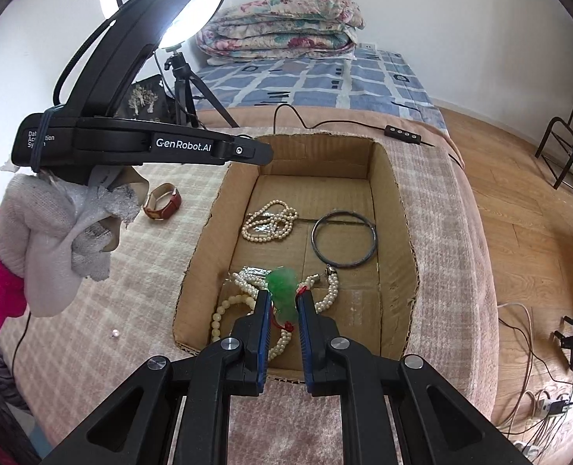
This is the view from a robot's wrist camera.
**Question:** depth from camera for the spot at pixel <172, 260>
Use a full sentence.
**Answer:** The range from the camera to the spot at pixel <172, 260> is 26.3 centimetres.

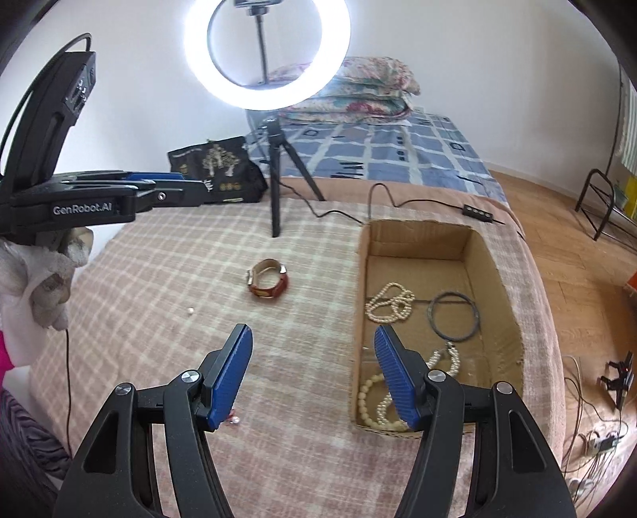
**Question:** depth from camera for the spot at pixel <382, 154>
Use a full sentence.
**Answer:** The range from the camera to the spot at pixel <382, 154> is 67.7 centimetres.

